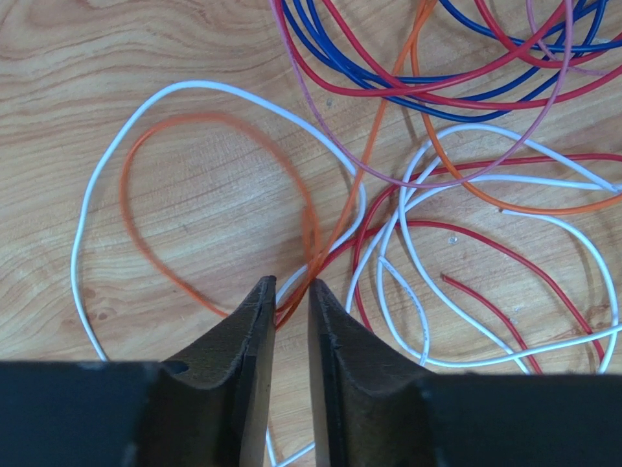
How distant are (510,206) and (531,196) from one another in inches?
0.43

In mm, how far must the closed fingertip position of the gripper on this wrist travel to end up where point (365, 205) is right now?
40

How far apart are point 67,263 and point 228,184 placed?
0.252 ft

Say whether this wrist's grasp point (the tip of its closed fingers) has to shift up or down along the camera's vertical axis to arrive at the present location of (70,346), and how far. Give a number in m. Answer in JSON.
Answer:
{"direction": "down", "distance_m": 0.029}

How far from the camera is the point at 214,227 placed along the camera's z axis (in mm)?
158

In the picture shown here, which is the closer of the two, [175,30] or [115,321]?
[175,30]

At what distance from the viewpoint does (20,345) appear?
181mm

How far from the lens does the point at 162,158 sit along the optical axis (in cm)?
15.2

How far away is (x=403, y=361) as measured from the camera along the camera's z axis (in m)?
0.081

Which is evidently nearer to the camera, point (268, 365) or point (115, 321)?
point (268, 365)

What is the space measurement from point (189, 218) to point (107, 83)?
0.181 feet

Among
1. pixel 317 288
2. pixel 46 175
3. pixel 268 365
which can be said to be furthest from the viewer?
pixel 46 175

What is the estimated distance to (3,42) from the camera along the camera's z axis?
5.64 inches

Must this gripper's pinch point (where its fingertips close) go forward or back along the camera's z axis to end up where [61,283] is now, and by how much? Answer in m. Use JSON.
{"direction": "forward", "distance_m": 0.021}

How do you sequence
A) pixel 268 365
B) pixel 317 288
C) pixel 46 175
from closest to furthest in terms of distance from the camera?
pixel 268 365
pixel 317 288
pixel 46 175

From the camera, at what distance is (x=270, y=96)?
0.143 m

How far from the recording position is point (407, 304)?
16.2 centimetres

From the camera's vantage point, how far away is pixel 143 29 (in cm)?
13.9

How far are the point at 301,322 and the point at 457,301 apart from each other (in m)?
0.060

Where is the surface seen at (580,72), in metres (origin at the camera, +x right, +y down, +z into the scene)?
(0.084, -0.050, 0.134)

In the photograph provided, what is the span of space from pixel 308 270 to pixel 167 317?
0.063 metres

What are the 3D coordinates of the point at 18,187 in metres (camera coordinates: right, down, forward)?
(-0.115, -0.018, 0.159)

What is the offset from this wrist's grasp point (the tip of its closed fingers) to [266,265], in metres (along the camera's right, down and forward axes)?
(-0.010, -0.008, 0.012)

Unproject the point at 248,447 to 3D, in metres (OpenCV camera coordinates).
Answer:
(-0.010, 0.035, 0.068)

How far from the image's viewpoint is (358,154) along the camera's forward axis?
146mm

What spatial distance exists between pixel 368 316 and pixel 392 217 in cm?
4.1

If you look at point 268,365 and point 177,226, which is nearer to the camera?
point 268,365
